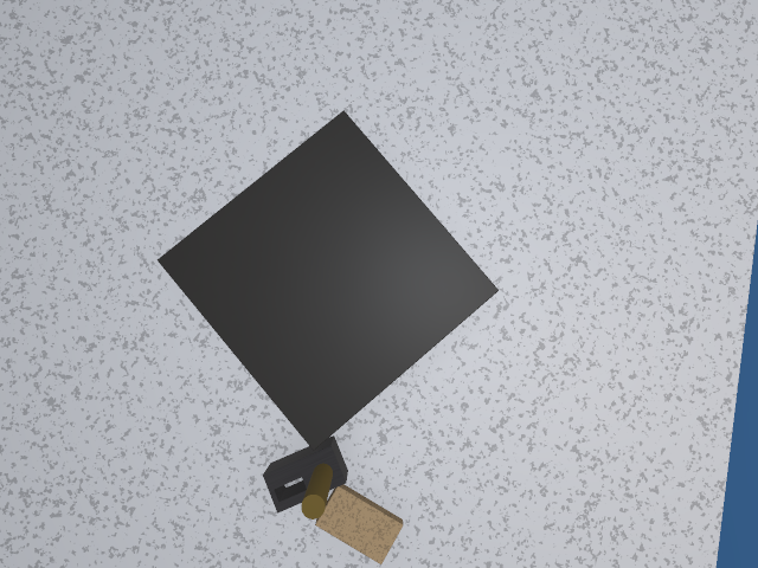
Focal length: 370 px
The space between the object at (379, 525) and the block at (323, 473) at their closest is 0.006 m.
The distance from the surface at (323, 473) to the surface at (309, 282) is 0.183 m.
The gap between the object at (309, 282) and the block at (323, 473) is 0.012 m.
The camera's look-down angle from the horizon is 86 deg.
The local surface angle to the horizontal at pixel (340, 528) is 0 deg.
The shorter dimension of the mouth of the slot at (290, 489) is 0.014 m.
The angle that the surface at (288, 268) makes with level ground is 0 deg.
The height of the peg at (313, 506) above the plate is 0.063 m.
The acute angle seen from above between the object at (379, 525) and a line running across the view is 30 deg.
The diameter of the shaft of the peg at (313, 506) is 0.020 m.
